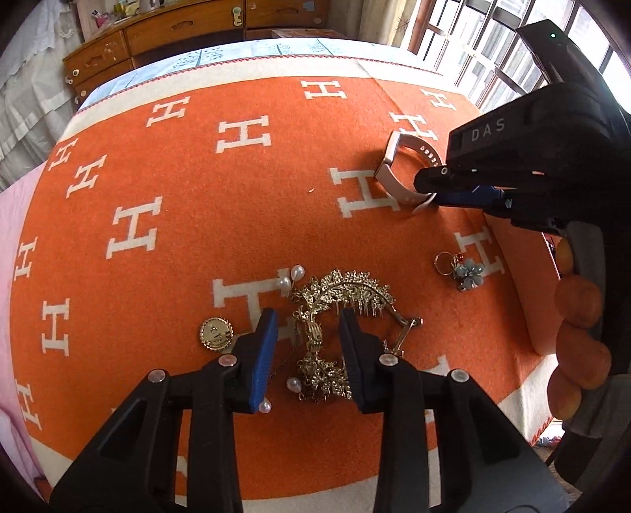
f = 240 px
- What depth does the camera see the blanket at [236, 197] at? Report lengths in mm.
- Around 159 millimetres.
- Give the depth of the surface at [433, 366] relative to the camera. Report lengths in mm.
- About 123 millimetres.
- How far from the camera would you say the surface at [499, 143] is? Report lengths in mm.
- 69 millimetres.
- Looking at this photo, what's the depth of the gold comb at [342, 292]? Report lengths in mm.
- I'd estimate 135 millimetres.
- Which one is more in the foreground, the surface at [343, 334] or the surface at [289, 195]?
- I'd say the surface at [343, 334].
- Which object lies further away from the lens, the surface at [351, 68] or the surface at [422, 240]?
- My answer is the surface at [351, 68].
